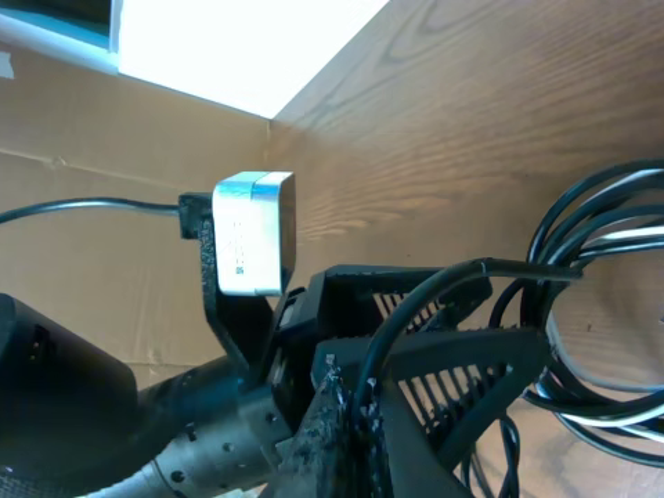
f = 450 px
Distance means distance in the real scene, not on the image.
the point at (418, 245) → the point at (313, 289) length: 30.5 centimeters
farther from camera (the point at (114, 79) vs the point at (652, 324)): the point at (114, 79)
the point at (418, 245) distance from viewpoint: 50.2 centimeters
